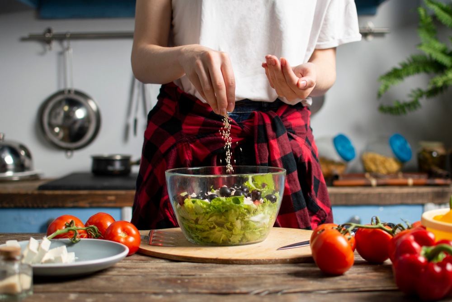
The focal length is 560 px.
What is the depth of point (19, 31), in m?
2.155
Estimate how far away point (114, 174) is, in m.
2.009
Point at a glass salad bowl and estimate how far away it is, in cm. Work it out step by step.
Location: (225, 203)
Edges: (171, 203), (280, 202)
Size in the image = sqrt((280 - 171)**2 + (203 - 202)**2) = 109 px
Actual size ~ 19.8 cm
Depth = focal length * actual size / size in the image = 560 * 19.8 / 109 = 101.7 cm
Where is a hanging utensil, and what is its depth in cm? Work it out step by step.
Location: (70, 113)
Edges: (66, 35), (71, 156)
Size in the image = sqrt((71 - 66)**2 + (156 - 35)**2) = 121 px
Actual size ~ 46.5 cm
Depth = focal length * actual size / size in the image = 560 * 46.5 / 121 = 215.2 cm
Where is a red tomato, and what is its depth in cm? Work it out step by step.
Location: (332, 252)
Edges: (320, 232), (344, 272)
Size in the image = sqrt((344 - 320)**2 + (272 - 232)**2) = 47 px
Actual size ~ 7.4 cm
Depth = focal length * actual size / size in the image = 560 * 7.4 / 47 = 88.2 cm
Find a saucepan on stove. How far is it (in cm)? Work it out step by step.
Location: (112, 164)
Edges: (91, 165), (139, 163)
Size in the image = sqrt((139 - 91)**2 + (165 - 163)**2) = 48 px
Actual size ~ 16.9 cm
Depth = focal length * actual size / size in the image = 560 * 16.9 / 48 = 197.2 cm
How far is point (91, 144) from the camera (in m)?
2.196
